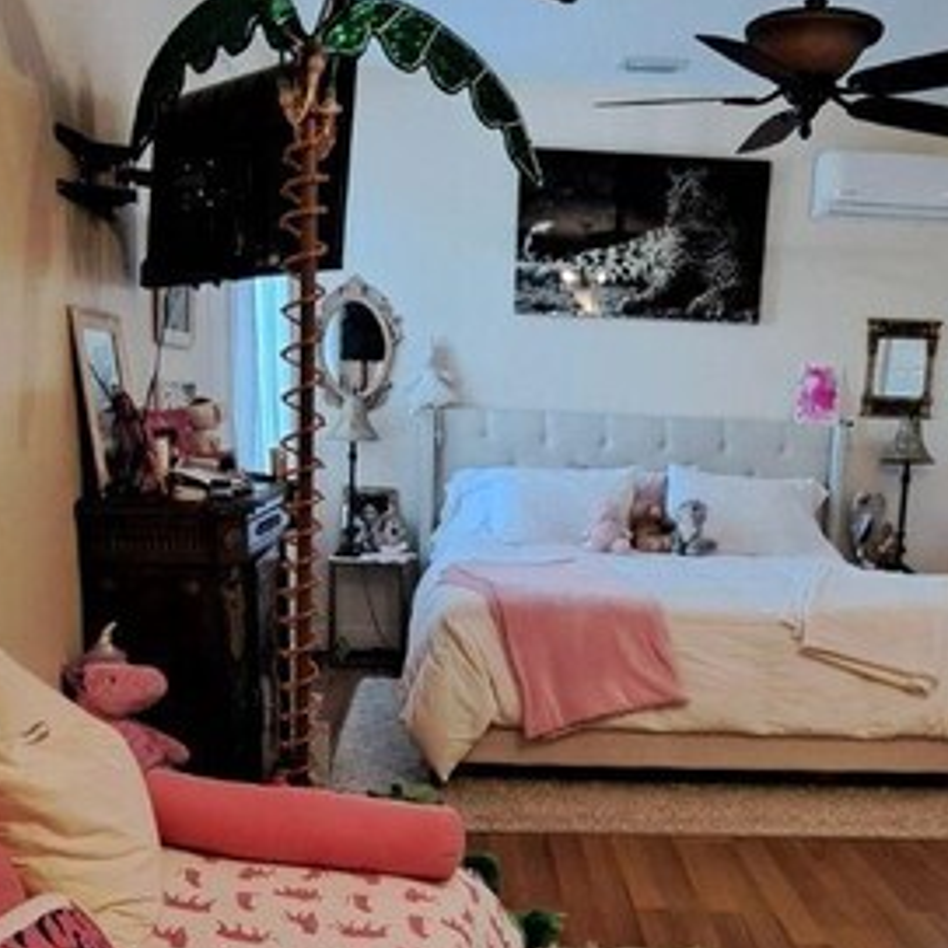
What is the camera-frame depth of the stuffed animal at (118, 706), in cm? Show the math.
Opposite edges: (75, 662), (185, 766)
Real size across the view ≈ 31.2 cm
Size in the image = √((185 - 75)² + (766 - 662)²) = 151 px
Focal length ≈ 1110 px
Distance from the camera = focal length · real size / size in the image = 1110 · 31.2 / 151 = 229.4 cm
